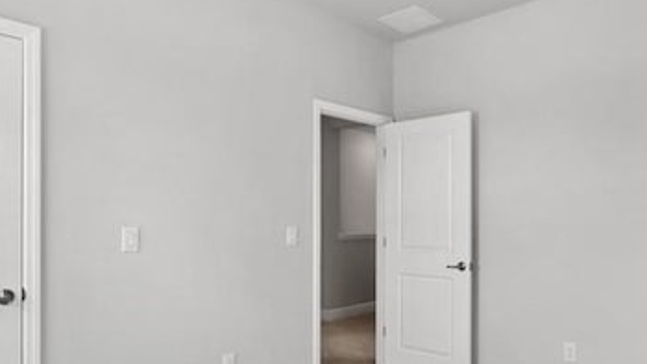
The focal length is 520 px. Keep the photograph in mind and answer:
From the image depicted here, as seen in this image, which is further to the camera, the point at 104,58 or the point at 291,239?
the point at 291,239

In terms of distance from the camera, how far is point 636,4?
3.15 metres

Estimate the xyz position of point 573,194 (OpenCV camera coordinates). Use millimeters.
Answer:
(1672, 91, 3346)

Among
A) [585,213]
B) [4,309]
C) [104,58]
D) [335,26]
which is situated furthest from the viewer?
[335,26]

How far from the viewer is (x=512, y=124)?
3697 mm

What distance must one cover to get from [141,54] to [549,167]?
8.64 ft

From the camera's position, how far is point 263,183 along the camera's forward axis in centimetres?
338

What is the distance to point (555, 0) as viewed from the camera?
353 cm

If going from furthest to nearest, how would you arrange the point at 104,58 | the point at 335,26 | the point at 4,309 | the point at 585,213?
1. the point at 335,26
2. the point at 585,213
3. the point at 104,58
4. the point at 4,309

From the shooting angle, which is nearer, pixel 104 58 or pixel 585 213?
pixel 104 58

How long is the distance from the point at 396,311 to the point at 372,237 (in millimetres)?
3190

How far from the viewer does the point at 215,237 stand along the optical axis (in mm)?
3112

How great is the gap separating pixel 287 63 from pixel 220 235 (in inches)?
49.2

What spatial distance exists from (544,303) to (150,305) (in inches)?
99.5

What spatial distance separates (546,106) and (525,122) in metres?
0.17

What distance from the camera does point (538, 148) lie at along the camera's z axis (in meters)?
3.55

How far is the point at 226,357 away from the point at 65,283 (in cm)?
104

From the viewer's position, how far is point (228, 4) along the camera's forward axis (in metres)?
3.29

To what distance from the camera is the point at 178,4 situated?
3044mm

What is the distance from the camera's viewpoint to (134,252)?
2.76 m

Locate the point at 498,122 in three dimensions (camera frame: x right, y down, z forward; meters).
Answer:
(1.29, -0.42, 3.78)

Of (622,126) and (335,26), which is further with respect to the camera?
(335,26)

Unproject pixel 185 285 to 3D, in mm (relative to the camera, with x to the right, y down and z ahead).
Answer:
(-771, 594, 2950)
